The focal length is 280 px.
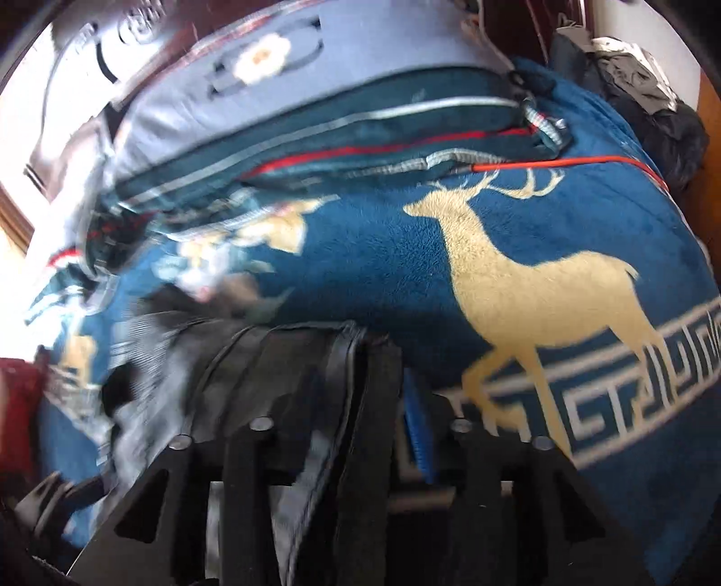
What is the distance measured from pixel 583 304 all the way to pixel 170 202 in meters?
0.465

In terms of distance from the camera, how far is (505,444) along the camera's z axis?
70 millimetres

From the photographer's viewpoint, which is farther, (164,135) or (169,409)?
(164,135)

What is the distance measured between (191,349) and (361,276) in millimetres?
122

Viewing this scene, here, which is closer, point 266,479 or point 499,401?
point 266,479

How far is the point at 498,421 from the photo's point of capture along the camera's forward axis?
0.127 m

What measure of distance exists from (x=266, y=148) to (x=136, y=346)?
0.804 feet

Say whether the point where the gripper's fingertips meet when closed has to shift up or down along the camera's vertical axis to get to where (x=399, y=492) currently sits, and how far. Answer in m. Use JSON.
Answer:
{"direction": "down", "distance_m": 0.067}

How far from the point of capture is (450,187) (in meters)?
0.210

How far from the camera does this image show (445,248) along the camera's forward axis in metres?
0.184

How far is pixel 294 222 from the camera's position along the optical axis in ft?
0.786

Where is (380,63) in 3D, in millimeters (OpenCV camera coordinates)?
(23, -245, 208)

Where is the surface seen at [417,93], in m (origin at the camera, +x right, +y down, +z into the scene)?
(0.057, -0.200, 0.208)

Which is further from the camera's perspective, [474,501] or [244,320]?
[244,320]

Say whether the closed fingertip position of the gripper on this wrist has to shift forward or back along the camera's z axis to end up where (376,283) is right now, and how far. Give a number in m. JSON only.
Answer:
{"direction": "forward", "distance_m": 0.059}

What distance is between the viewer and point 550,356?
0.132 meters

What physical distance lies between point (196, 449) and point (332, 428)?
5.8 centimetres

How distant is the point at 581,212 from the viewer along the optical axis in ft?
0.529

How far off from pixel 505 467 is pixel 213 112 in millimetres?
430

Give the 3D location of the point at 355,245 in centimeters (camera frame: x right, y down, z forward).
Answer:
(-0.2, -4.2, 20.8)

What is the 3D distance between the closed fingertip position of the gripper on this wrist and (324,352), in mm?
21

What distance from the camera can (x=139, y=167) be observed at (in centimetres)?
28.7

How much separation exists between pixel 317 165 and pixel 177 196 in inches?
8.37

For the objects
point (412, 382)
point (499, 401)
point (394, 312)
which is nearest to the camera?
point (412, 382)

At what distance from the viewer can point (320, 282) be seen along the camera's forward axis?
202 millimetres

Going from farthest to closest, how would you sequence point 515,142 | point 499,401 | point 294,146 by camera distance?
point 294,146, point 515,142, point 499,401

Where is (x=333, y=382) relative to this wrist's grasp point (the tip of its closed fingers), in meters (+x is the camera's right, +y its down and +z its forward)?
(-0.013, 0.000, -0.009)
